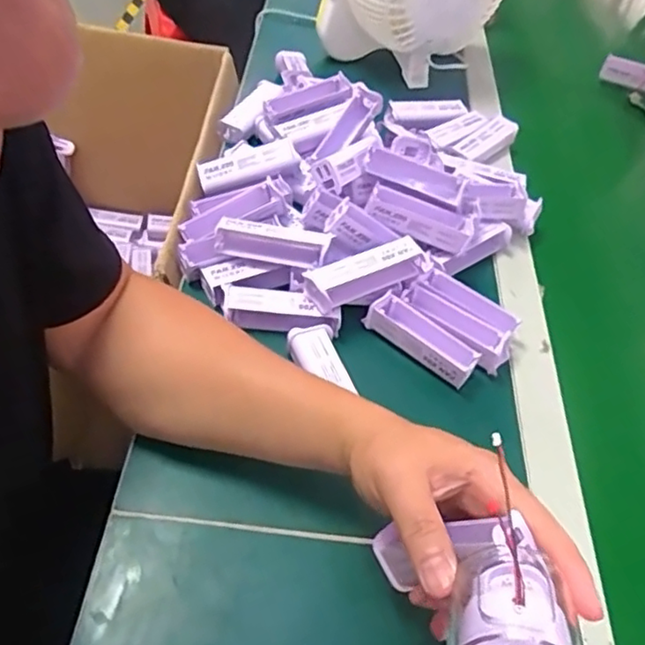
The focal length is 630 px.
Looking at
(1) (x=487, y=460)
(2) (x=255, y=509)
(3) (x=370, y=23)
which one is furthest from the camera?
(3) (x=370, y=23)

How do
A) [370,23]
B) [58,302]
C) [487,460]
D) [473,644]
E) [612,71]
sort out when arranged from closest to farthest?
[473,644], [487,460], [58,302], [370,23], [612,71]

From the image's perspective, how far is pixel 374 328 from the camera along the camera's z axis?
55.3 centimetres

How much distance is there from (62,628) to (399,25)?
28.10 inches

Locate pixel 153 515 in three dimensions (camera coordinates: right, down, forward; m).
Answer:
(-0.116, 0.132, 0.430)

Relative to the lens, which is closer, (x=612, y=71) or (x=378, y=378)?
(x=378, y=378)

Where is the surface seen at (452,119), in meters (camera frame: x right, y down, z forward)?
(0.158, -0.246, 0.760)

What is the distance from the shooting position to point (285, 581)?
41.7 cm

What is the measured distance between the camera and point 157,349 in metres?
0.433

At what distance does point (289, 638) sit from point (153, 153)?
0.767 metres

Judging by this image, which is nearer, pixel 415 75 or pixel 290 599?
pixel 290 599

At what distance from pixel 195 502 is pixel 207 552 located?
36 mm

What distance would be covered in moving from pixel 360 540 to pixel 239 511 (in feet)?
0.288

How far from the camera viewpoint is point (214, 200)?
1.976ft

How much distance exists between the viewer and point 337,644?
39.2 centimetres

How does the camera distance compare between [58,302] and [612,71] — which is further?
[612,71]

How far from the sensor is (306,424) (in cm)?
40.6

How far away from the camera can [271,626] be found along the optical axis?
397 mm

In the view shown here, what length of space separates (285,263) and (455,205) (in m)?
0.169

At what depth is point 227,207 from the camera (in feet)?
1.935

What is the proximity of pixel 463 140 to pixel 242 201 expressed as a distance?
29.3cm

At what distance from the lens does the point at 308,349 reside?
508 mm

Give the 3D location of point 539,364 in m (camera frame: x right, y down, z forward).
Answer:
(0.194, 0.037, 0.558)
